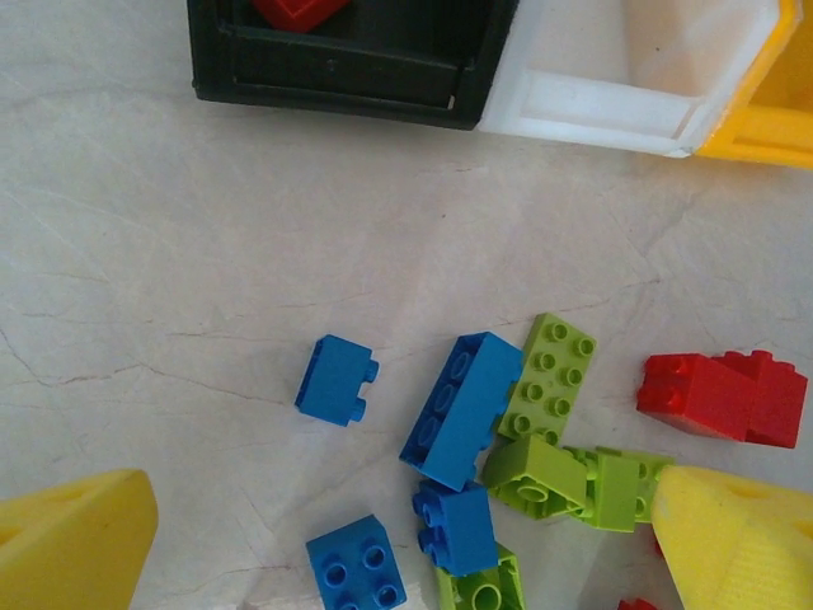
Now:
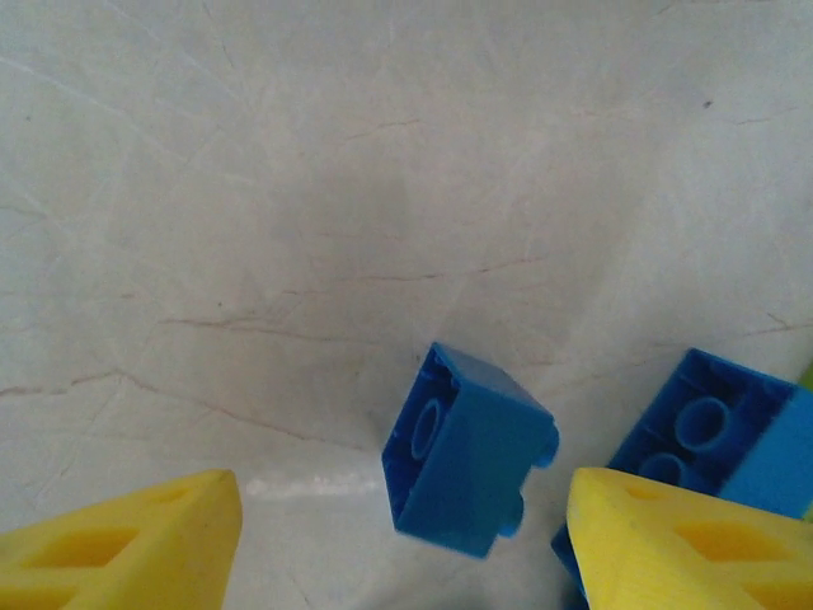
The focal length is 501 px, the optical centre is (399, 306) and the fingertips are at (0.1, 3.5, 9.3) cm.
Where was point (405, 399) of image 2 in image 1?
[305, 371]
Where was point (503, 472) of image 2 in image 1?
[349, 379]
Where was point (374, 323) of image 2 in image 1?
[284, 330]
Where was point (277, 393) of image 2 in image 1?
[232, 372]
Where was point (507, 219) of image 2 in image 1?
[351, 273]
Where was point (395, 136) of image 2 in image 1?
[290, 236]
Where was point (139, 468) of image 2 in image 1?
[149, 422]
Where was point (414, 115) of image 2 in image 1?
[299, 226]
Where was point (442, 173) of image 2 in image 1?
[315, 253]
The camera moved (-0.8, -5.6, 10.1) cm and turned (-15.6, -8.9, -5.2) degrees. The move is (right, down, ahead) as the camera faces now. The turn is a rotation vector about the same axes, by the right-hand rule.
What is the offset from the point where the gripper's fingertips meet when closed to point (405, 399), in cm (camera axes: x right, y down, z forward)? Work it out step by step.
Same point in image 1: (305, 371)
Lens distortion: small
Without the rotation = (305, 371) rotated by (15.6, 8.9, 5.2) degrees = (385, 229)
Shift in y = 229 - 399 = -170 px
Pixels from centre = 229 - 306 = -77 px
Depth = (focal length · move down - pixels from centre · move ahead) / shift = (501 · (-5.6) - (-77) · 10.1) / (-170) = (-2805.6 - (-777.7)) / (-170) = -2027.9 / (-170) = 11.9 cm
Right of the camera = (x - centre x) · depth / focal length = (405 - 399) · 11.9 / 501 = 0.1 cm
Down from the camera = (y - centre y) · depth / focal length = (399 - 306) · 11.9 / 501 = 2.2 cm
Offset = (right, down, depth) - fingertips = (0.1, 2.2, 11.9) - (0.1, 3.5, 9.3) = (0.0, -1.3, 2.6) cm
Between the fingers? no
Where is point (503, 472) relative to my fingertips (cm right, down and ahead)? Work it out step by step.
Same point in image 1: (349, 379)
Lens distortion: small
Without the rotation = (349, 379) rotated by (15.6, 8.9, 5.2) degrees = (427, 240)
Shift in y = 240 - 472 = -232 px
Pixels from centre = 240 - 306 = -66 px
Depth = (focal length · move down - pixels from centre · move ahead) / shift = (501 · (-5.6) - (-66) · 10.1) / (-232) = (-2805.6 - (-666.6)) / (-232) = -2139 / (-232) = 9.2 cm
Right of the camera = (x - centre x) · depth / focal length = (503 - 399) · 9.2 / 501 = 1.9 cm
Down from the camera = (y - centre y) · depth / focal length = (472 - 306) · 9.2 / 501 = 3.0 cm
Offset = (right, down, depth) - fingertips = (1.9, 3.0, 9.2) - (0.1, 3.5, 9.3) = (1.8, -0.5, -0.1) cm
Between the fingers? yes
